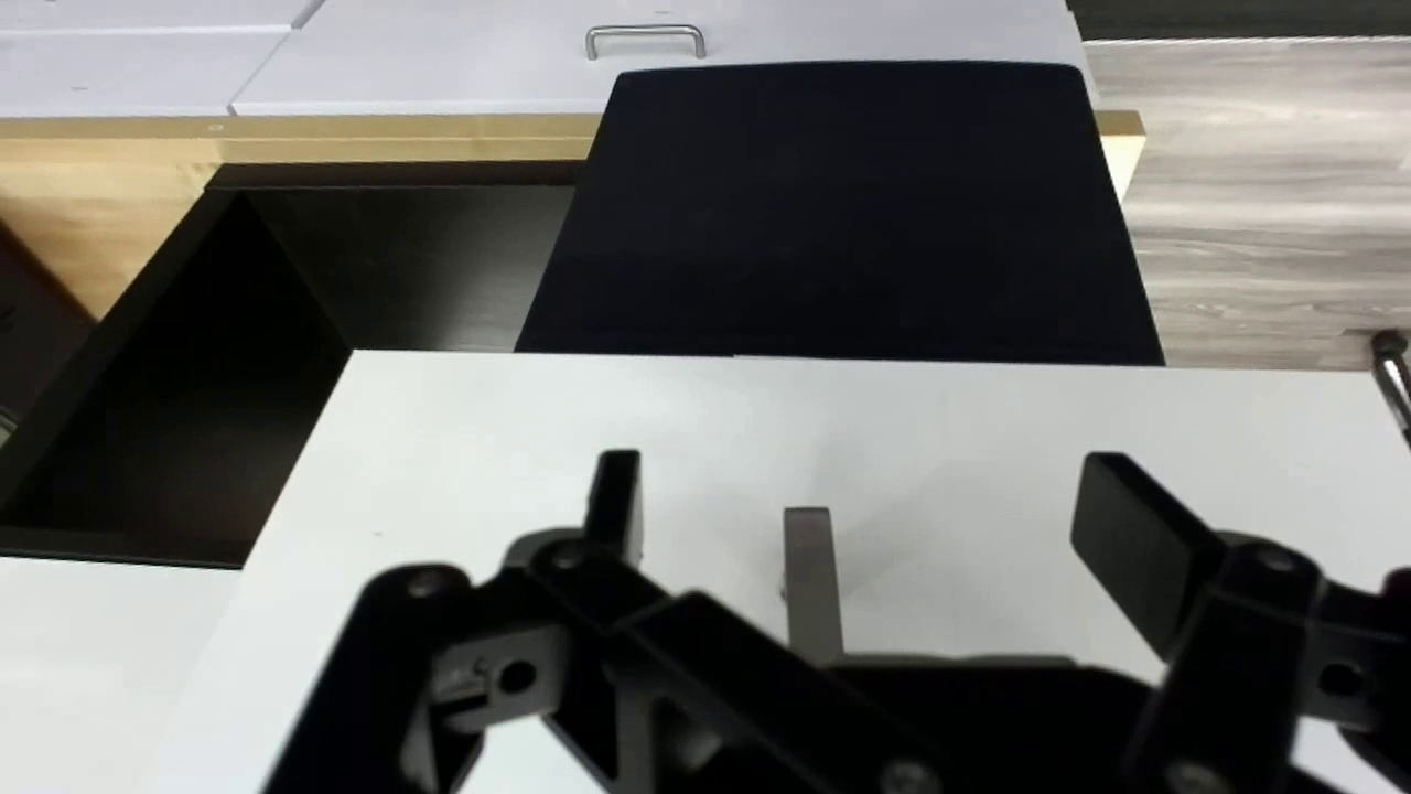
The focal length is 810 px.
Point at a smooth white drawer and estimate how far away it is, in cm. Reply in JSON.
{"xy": [419, 56], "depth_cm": 77.1}
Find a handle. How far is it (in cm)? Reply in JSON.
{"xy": [595, 34], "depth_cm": 73.1}
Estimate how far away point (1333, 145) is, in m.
1.583
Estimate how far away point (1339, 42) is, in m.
1.420
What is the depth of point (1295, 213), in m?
1.721
